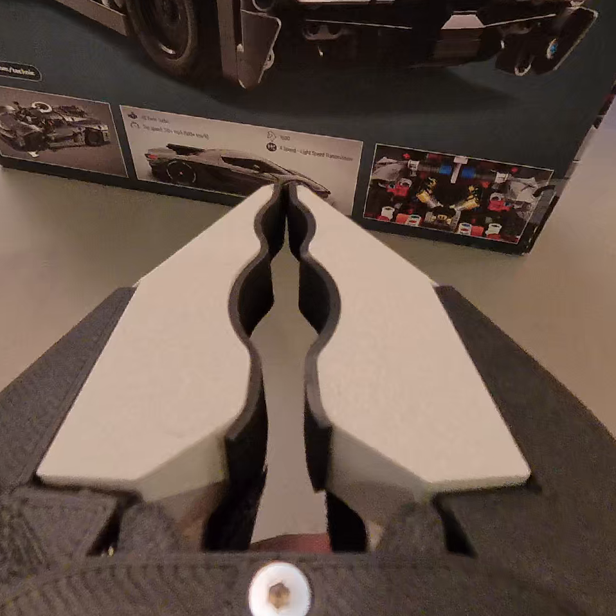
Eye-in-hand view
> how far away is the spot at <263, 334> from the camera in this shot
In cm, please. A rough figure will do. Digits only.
30
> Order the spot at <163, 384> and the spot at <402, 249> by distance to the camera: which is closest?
spot at <163, 384>
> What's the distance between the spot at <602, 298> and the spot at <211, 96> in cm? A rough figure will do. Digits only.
27
